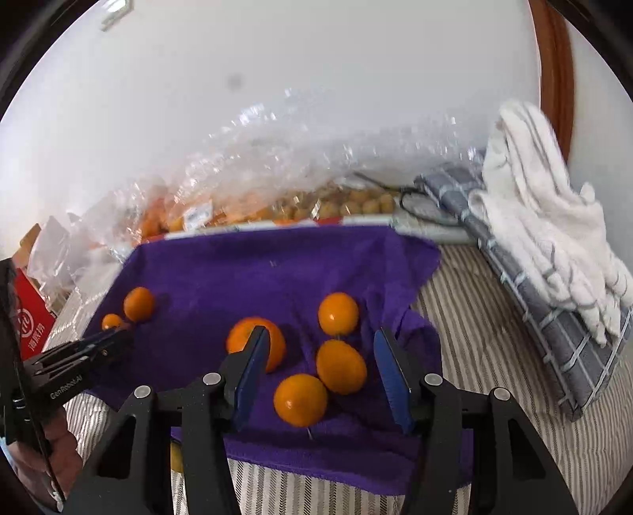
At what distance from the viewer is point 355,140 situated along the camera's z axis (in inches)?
9.55

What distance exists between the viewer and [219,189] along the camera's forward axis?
319 mm

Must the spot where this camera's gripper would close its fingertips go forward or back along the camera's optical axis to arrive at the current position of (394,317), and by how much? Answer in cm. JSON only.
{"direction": "forward", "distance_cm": 3.2}

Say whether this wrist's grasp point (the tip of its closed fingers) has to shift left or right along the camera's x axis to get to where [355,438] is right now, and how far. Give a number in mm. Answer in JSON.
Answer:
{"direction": "right", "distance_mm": 21}

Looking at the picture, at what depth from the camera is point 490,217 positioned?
0.179 metres

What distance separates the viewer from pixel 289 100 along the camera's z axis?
249 mm

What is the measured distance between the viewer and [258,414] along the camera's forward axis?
14.6 centimetres

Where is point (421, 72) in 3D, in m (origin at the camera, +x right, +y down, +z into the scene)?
(0.152, -0.298, 0.255)

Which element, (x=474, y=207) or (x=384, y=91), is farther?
(x=384, y=91)

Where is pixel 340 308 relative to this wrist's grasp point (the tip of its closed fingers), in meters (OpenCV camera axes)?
(0.013, -0.008, 0.047)

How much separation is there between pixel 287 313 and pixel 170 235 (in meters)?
0.215

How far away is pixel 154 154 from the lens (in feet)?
1.112

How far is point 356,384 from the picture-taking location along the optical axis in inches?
5.46

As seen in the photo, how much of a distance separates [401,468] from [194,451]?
10.0 centimetres

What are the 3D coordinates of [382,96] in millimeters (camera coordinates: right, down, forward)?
(91, -258, 287)

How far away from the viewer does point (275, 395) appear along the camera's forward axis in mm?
136

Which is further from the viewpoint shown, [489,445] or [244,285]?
[244,285]

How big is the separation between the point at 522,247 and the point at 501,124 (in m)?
0.166

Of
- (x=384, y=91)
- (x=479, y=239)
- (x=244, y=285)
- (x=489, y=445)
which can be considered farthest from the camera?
(x=384, y=91)

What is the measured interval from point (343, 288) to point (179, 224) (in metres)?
0.278

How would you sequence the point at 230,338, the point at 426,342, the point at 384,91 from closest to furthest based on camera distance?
the point at 426,342
the point at 230,338
the point at 384,91

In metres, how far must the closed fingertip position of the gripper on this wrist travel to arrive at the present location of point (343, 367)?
0.029

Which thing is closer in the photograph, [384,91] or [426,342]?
[426,342]

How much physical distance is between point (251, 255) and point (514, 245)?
0.868ft

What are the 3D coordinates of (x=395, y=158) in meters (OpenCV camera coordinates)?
(0.086, -0.130, 0.255)

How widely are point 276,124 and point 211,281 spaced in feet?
0.709

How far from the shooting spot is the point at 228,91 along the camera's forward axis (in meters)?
0.282
